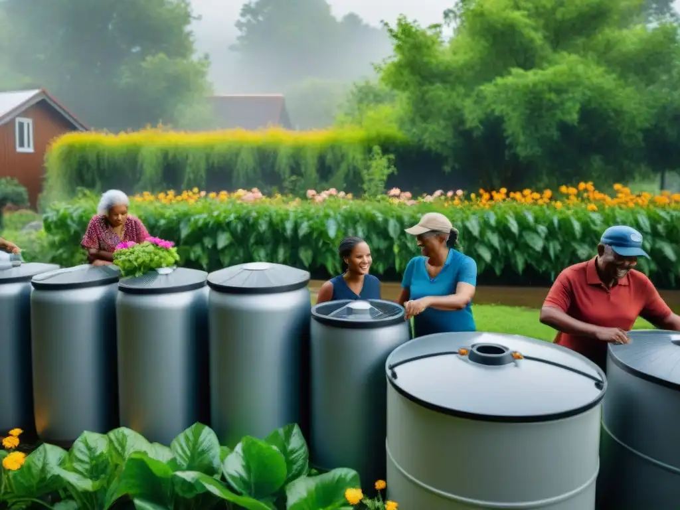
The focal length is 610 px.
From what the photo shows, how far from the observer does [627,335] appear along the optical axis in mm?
2928

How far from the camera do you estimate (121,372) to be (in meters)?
3.45

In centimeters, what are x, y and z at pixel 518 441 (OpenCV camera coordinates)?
(63, 66, 216)

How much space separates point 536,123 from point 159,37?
36.9 meters

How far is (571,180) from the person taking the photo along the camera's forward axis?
47.8 ft

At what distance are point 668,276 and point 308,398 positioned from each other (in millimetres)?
6366

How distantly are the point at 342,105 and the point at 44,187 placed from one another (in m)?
29.0

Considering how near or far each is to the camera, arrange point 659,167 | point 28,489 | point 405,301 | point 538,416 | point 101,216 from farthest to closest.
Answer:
point 659,167, point 101,216, point 405,301, point 28,489, point 538,416

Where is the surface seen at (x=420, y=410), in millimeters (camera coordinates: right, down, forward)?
(307, 593, 2322)

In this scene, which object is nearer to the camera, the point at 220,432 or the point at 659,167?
the point at 220,432

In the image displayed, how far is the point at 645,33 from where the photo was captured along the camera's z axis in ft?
46.2

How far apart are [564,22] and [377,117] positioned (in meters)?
4.94

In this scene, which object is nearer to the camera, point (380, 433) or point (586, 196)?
point (380, 433)

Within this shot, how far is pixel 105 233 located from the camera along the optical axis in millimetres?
4406

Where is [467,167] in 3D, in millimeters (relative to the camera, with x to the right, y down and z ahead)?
(3169, -2182, 15117)

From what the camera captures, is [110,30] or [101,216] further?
[110,30]

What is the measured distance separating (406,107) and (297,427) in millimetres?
12595

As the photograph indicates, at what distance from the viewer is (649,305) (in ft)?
10.3

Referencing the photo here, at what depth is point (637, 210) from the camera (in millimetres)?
8086

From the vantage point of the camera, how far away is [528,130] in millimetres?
12914

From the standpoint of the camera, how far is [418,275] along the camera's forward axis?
3416 millimetres

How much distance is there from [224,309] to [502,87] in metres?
11.0

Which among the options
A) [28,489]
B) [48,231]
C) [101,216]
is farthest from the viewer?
[48,231]
